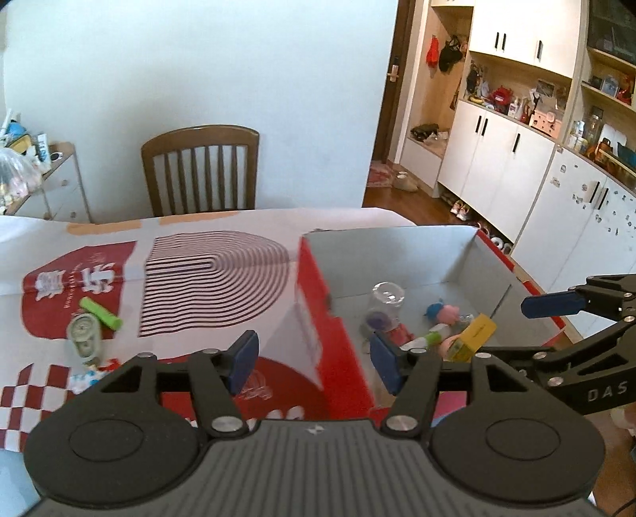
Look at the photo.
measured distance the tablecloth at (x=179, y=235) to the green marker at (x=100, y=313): 20.9 centimetres
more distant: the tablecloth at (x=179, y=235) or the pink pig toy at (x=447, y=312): the tablecloth
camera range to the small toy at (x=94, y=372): 24.4 centimetres
